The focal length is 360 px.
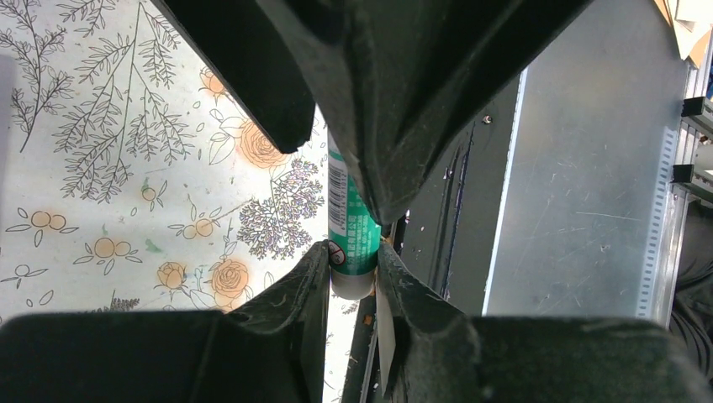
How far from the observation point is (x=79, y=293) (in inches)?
8.90

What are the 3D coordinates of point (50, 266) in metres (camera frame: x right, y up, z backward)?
(-0.188, -0.037, -0.218)

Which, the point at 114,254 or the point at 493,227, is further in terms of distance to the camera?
the point at 493,227

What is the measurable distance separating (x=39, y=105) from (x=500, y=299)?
1.419 ft

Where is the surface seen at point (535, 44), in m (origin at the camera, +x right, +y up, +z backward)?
(0.036, 0.033, -0.074)

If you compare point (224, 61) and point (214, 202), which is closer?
point (224, 61)

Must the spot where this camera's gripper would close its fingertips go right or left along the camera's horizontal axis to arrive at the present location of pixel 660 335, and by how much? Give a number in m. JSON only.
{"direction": "right", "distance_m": 0.030}

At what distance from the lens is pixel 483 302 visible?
0.392 meters

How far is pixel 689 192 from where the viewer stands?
0.610 meters

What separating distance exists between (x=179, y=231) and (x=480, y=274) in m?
0.295

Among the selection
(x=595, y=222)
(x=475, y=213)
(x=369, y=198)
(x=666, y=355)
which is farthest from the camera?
(x=595, y=222)

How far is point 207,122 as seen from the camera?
25.6 cm

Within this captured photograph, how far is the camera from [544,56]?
1.376ft

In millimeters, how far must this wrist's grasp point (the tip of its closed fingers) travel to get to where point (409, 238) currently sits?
201

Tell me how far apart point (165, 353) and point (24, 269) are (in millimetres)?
258

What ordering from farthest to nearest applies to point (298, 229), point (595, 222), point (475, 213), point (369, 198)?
point (595, 222) → point (475, 213) → point (298, 229) → point (369, 198)

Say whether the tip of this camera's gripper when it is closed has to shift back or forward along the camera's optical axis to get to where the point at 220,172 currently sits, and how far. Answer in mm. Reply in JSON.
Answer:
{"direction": "forward", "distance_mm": 113}

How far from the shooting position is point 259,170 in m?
0.275

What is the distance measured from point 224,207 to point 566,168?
1.335ft

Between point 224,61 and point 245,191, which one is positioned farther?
point 245,191

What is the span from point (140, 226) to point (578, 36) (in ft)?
1.709

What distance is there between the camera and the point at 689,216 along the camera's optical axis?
0.675 metres

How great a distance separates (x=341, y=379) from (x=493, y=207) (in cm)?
23.4

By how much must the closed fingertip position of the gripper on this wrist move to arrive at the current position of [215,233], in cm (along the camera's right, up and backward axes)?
(-10.2, -0.2, -11.3)

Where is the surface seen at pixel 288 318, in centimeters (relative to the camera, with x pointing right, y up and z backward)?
(-1.4, -2.3, -7.4)

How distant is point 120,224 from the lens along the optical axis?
235mm

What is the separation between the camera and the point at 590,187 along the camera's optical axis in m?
0.477
